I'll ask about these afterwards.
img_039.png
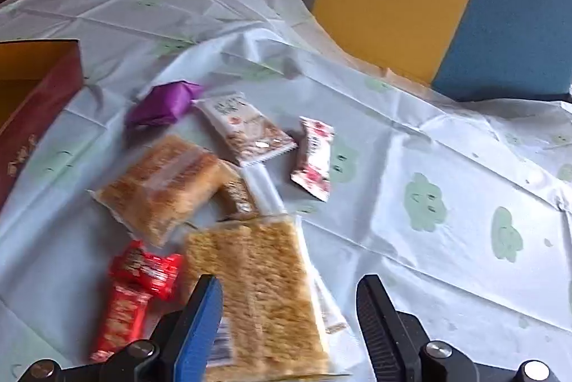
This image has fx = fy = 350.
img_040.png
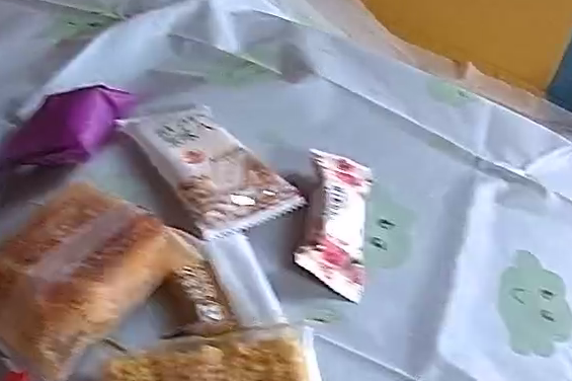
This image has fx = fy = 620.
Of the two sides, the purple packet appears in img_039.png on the left.
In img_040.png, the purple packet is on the left.
